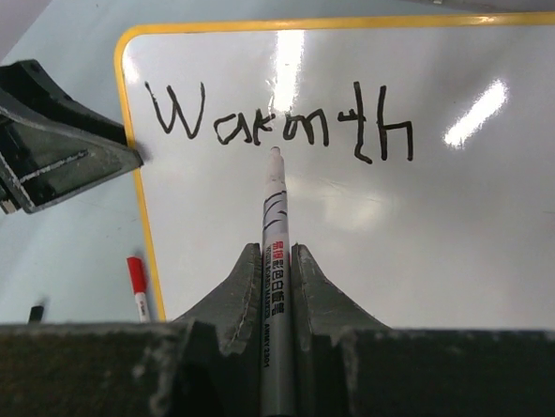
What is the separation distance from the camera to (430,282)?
0.896 ft

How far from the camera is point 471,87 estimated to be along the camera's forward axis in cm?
22.3

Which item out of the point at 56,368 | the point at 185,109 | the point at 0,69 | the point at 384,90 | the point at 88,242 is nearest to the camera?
the point at 56,368

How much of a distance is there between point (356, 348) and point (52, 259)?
0.503m

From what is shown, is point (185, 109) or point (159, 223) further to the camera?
point (159, 223)

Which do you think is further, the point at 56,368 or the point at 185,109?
the point at 185,109

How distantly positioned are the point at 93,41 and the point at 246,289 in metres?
0.634

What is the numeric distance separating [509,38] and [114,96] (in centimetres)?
48.8

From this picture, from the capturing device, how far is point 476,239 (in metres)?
0.254

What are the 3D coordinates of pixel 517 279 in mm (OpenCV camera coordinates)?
(155, 46, 257)

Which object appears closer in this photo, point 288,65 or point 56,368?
point 56,368

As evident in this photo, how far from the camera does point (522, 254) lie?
25.0 centimetres

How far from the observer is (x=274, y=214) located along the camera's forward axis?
154 millimetres

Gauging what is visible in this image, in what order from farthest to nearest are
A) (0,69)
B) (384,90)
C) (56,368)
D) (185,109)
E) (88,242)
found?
(88,242), (0,69), (185,109), (384,90), (56,368)

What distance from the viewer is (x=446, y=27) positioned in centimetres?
21.4

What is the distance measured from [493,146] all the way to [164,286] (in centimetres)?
26.4

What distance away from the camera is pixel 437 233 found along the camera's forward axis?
10.21 inches

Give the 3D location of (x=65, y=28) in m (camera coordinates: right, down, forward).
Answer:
(-0.333, -0.282, 0.629)

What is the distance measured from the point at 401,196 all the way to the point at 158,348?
241 mm

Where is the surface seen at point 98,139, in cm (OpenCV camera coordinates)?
(-12.2, -4.7, 27.6)

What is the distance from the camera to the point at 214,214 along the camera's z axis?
0.978 ft

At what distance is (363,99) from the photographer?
0.240 meters

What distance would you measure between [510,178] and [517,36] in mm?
79
